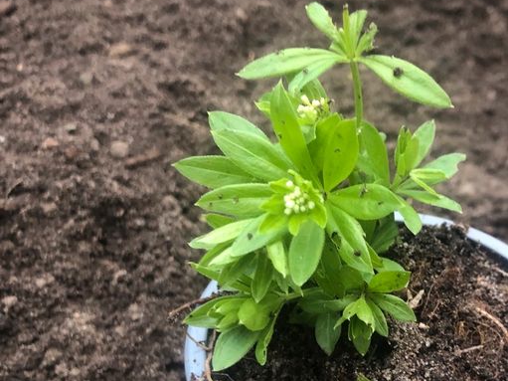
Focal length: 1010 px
(1) how far apart the potted plant located at x=365, y=336 and the woodruff plant located at x=312, y=200
Tell me briefly.
Solution: Approximately 0.049 m.
(2) Longest side of the woodruff plant located at x=312, y=200 — how long? Tell me briefly.
Solution: About 0.094 m, I think.
(3) Report the depth value at the potted plant located at x=365, y=336. Tell me briefly.
Solution: Roughly 0.275 m.
(4) Estimate how far from the lens the woodruff plant located at x=312, y=200 is. Tell me briefly.
Solution: Somewhere near 0.242 m.
